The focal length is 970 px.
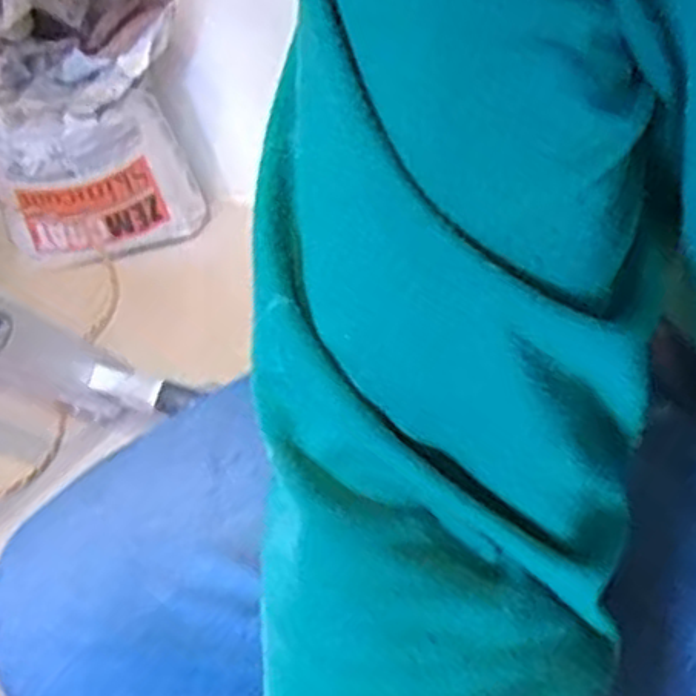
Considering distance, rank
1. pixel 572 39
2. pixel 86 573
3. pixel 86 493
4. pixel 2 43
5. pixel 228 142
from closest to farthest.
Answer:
pixel 572 39 < pixel 86 573 < pixel 86 493 < pixel 2 43 < pixel 228 142

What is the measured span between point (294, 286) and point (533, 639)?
0.112m

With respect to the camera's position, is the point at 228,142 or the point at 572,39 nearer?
the point at 572,39

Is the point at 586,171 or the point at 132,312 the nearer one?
the point at 586,171

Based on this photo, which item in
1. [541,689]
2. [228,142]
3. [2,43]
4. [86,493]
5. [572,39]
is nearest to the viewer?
[572,39]

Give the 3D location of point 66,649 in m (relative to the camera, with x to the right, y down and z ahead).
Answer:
(-0.112, 0.119, 0.388)

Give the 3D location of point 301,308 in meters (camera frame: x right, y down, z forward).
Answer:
(-0.012, -0.011, 0.255)

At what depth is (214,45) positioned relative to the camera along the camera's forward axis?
4.267ft

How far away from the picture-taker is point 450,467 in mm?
250

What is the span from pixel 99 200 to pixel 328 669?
1005mm

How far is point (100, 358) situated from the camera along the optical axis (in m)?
0.918

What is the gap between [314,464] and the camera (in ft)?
0.822

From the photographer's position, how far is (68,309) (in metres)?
1.173

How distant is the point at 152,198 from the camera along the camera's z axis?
3.955 ft

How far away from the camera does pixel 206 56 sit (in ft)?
4.214

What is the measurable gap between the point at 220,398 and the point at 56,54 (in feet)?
2.916

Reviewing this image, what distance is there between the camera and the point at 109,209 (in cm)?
117.9

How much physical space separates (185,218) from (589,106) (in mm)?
1081

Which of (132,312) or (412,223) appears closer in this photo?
(412,223)

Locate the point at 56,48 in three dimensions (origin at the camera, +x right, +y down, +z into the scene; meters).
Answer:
(-0.359, -0.369, 1.171)

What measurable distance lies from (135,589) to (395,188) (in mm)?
231

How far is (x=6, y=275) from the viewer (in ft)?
4.176

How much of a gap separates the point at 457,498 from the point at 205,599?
0.173 m
